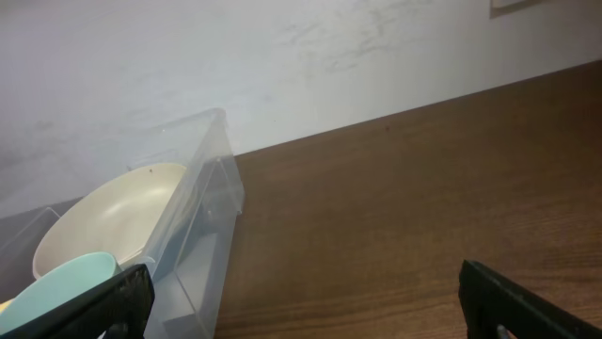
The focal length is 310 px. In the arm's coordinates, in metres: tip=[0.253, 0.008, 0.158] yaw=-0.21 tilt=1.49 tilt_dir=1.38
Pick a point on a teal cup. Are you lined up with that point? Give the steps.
Teal cup: at (92, 267)
Where the gripper would land, going straight down: below the picture
Gap right in the picture ≈ -0.170 m
Gap up in the picture ≈ 0.091 m
Picture right, in the arm's axes = (cos(yaw), sin(yaw)) = (cos(-0.21), sin(-0.21)) = (0.978, -0.208)
Picture up, in the arm's axes = (-sin(yaw), cos(yaw)) = (0.208, 0.978)
Move = gap right · picture right + gap up · picture up = -0.170 · (0.978, -0.208) + 0.091 · (0.208, 0.978) = (-0.147, 0.124) m
Target = tip + move = (0.253, 0.008) + (-0.147, 0.124) = (0.106, 0.132) m
Distance to move = √((-0.147)² + 0.124²) = 0.192 m
Lined up (within 0.02 m)? 0.192 ≥ 0.02, so no
